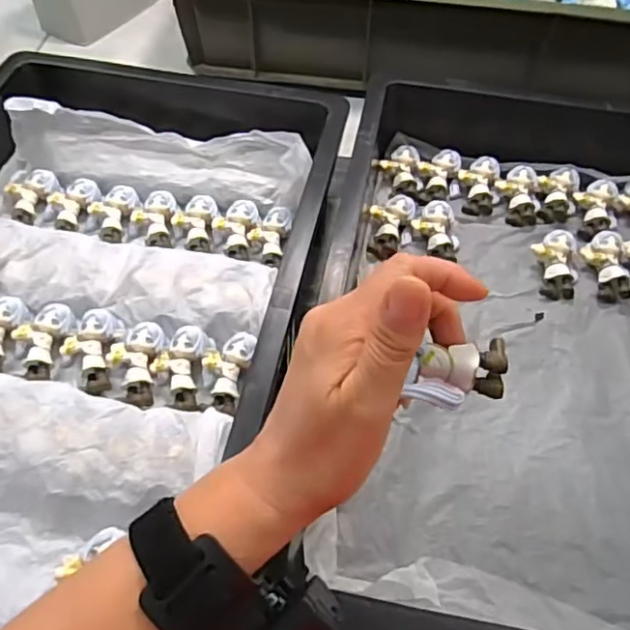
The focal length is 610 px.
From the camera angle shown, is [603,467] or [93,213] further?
[93,213]

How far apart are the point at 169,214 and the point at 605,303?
1.214ft

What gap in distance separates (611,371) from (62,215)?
451 millimetres

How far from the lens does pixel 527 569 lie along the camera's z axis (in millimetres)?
382

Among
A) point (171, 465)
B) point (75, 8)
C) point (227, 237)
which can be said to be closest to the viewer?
point (171, 465)

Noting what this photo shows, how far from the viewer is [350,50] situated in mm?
598

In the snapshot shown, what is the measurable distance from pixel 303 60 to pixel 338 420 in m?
0.50

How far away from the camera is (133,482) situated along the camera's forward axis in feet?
1.23

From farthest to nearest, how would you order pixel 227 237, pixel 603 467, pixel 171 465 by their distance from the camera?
pixel 227 237 > pixel 603 467 > pixel 171 465

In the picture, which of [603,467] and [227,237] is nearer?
[603,467]

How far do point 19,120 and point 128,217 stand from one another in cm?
12.7

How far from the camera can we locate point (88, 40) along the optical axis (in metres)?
0.67

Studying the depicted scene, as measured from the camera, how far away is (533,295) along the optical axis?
0.50 m

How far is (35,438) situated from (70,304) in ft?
0.34

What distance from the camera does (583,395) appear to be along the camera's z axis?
0.45 meters

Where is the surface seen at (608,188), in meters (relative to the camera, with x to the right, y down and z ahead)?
(0.264, -0.114, 0.535)

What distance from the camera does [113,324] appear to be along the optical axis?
44.1 cm

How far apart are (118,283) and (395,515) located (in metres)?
0.26

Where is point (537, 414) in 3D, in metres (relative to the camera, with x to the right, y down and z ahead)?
(0.162, 0.071, 0.442)

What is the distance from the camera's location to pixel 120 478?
0.37 meters

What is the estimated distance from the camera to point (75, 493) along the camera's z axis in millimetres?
368

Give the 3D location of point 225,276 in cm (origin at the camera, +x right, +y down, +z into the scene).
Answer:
(-6.8, -3.0, 46.3)

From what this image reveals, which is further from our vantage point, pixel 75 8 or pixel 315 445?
pixel 75 8
